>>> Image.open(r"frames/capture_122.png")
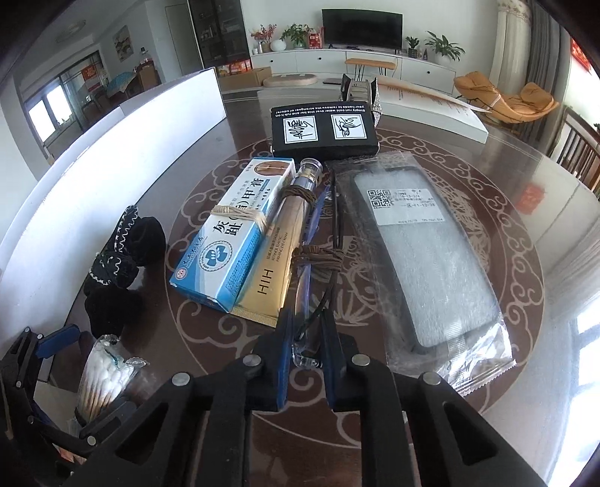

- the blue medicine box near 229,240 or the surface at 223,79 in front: the blue medicine box near 229,240
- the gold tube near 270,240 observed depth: 6.3 inches
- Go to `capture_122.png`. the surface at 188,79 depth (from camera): 9.0 inches
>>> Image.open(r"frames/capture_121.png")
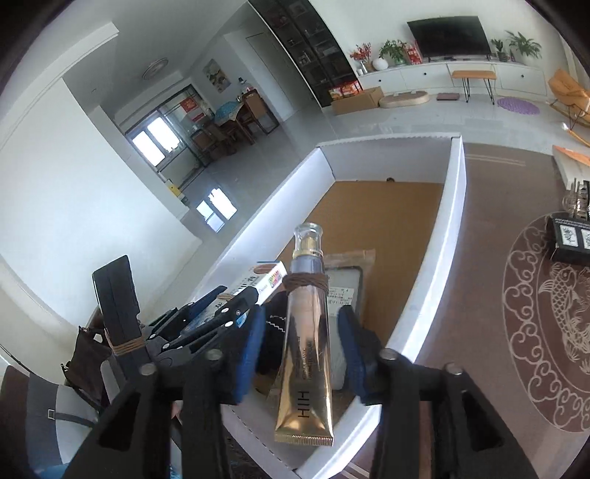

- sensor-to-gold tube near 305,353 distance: 4.3 inches
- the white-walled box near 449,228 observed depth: 7.2 inches
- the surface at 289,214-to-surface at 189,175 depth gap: 170.6 inches
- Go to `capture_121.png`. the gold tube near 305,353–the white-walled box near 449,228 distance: 7.0 inches
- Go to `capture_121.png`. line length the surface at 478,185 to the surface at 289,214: 14.6 inches
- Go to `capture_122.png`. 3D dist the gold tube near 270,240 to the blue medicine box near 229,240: 1.1 inches
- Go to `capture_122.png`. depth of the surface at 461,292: 4.9 inches
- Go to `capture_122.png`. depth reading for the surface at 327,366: 3.2 inches
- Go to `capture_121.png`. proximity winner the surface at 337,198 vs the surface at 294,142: the surface at 337,198
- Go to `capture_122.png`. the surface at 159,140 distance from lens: 9.2 inches
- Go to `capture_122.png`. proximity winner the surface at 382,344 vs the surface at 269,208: the surface at 382,344
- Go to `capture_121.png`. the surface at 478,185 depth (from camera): 11.3 inches
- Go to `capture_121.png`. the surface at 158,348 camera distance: 6.5 inches
